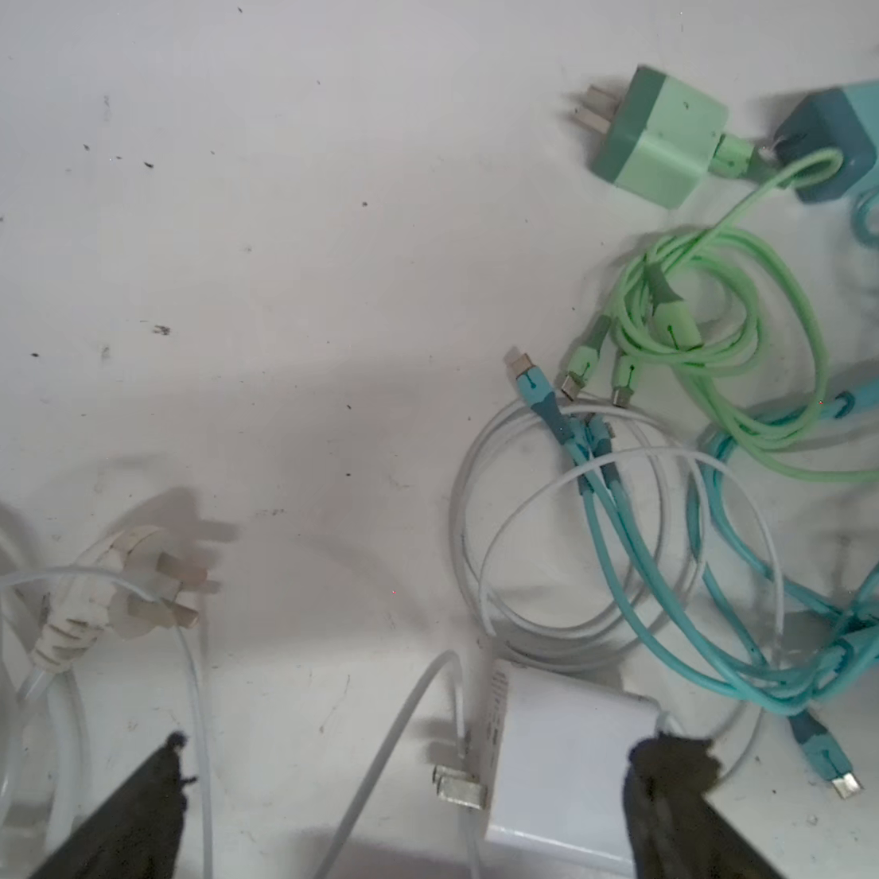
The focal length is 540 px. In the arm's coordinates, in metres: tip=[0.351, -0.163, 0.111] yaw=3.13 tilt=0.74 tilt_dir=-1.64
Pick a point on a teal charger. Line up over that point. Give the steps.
Teal charger: at (854, 136)
Going straight down, the gripper lands at: (378, 699)
Error right in the image ≈ 0.208 m
Error up in the image ≈ 0.214 m
Image right, in the arm's axes = (cos(yaw), sin(yaw)) = (cos(3.13), sin(3.13)) = (-1.000, 0.012)
Image up, in the arm's axes = (-sin(yaw), cos(yaw)) = (-0.012, -1.000)
Move = error right × image right + error up × image up = 0.208 × (-1.000, 0.012) + 0.214 × (-0.012, -1.000) = (-0.211, -0.212) m
Target = tip + move = (0.351, -0.163) + (-0.211, -0.212) = (0.140, -0.375) m
Distance to move = √((-0.211)² + (-0.212)²) = 0.299 m
Already lined up (within 0.02 m)? 0.299 ≥ 0.02, so no
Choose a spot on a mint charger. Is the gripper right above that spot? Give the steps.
Mint charger: at (659, 136)
Going straight down, the gripper lands at: (378, 699)
Error right in the image ≈ 0.119 m
Error up in the image ≈ 0.210 m
Image right, in the arm's axes = (cos(yaw), sin(yaw)) = (cos(3.13), sin(3.13)) = (-1.000, 0.012)
Image up, in the arm's axes = (-sin(yaw), cos(yaw)) = (-0.012, -1.000)
Move = error right × image right + error up × image up = 0.119 × (-1.000, 0.012) + 0.210 × (-0.012, -1.000) = (-0.122, -0.209) m
Target = tip + move = (0.351, -0.163) + (-0.122, -0.209) = (0.229, -0.372) m
Distance to move = √((-0.122)² + (-0.209)²) = 0.242 m
Lined up (within 0.02 m)? 0.242 ≥ 0.02, so no
